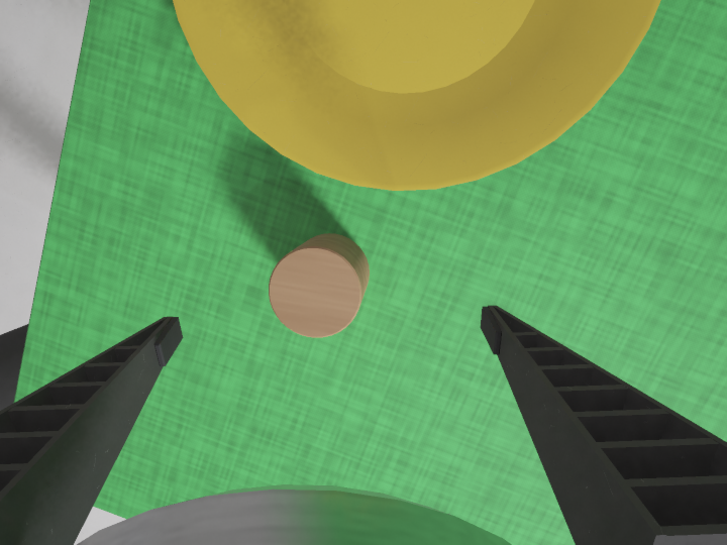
The cylinder at (x=319, y=286) and the spot at (x=613, y=309) are 161mm apart.
The spot at (x=688, y=11) and the spot at (x=664, y=267) are 124mm apart.
The spot at (x=493, y=427) and the spot at (x=217, y=387) are 167mm apart.
